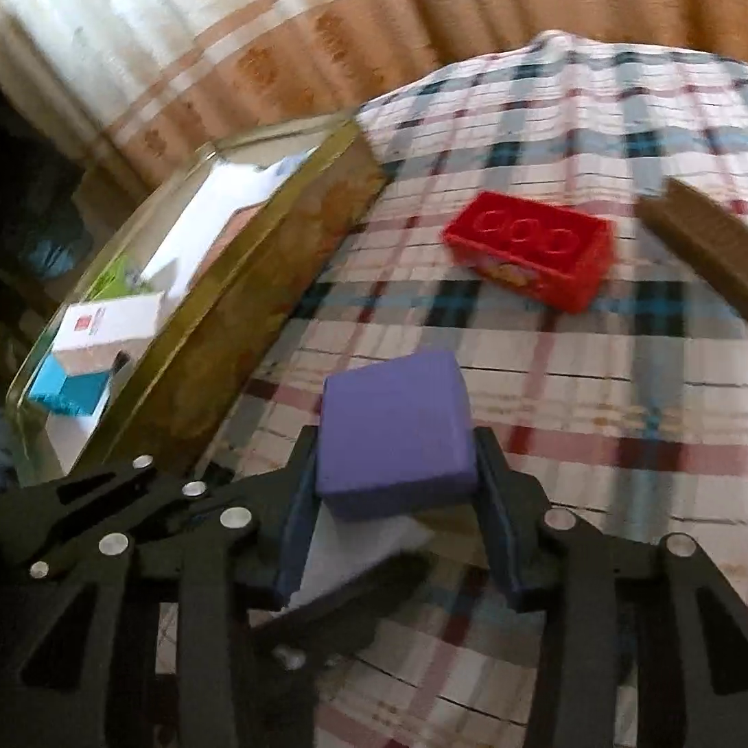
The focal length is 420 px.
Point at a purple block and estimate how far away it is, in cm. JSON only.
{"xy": [394, 449], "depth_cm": 9.7}
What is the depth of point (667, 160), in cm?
16.2
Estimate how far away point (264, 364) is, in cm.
20.5
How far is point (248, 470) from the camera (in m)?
0.166
